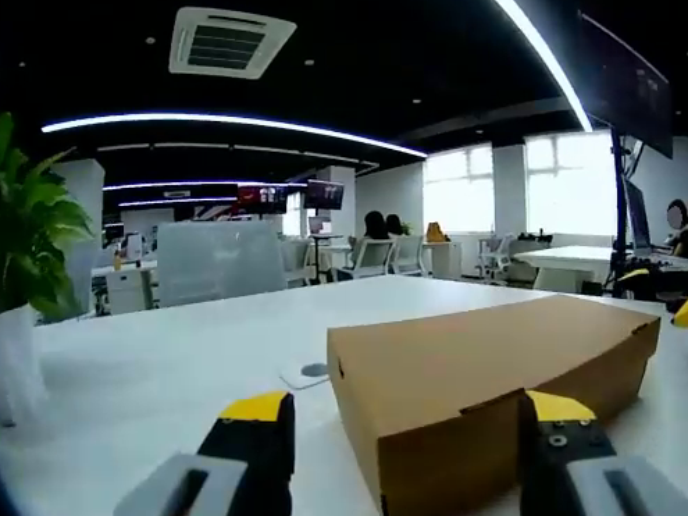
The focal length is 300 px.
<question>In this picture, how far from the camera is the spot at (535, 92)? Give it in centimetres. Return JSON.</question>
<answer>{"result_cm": 276.5}</answer>
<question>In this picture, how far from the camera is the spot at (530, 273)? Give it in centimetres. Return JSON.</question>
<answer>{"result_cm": 380.8}</answer>
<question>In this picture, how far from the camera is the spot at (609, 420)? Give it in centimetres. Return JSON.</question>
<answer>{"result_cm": 15.4}</answer>
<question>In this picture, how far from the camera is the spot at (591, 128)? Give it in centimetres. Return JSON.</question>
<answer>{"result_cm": 234.8}</answer>
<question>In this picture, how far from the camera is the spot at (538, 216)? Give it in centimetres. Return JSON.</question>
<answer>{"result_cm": 397.0}</answer>
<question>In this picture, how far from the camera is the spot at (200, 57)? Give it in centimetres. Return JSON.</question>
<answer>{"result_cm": 184.3}</answer>
